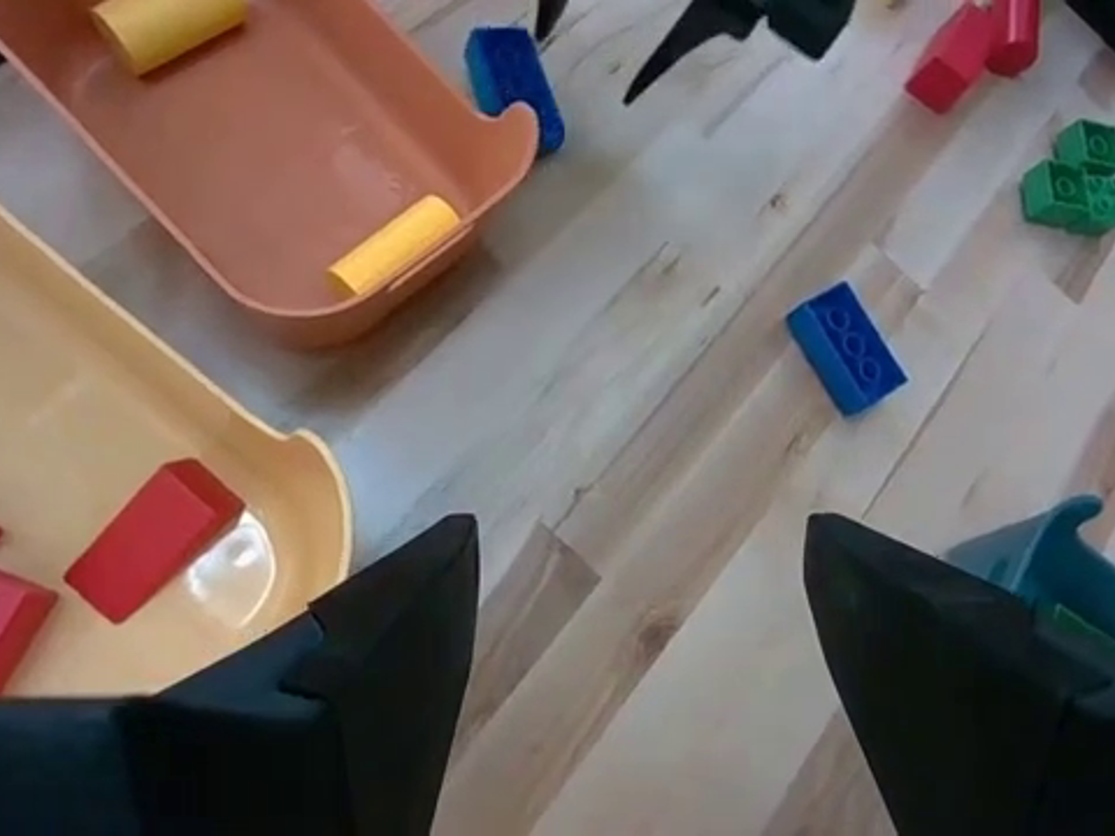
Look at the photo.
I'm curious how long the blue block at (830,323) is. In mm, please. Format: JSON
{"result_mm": 64}
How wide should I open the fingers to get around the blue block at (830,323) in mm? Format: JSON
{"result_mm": 39}
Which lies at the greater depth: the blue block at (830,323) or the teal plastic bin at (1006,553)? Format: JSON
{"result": "blue block"}
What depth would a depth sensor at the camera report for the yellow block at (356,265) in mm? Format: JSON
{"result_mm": 323}
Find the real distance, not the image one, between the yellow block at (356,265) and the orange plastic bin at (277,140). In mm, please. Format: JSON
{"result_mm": 89}
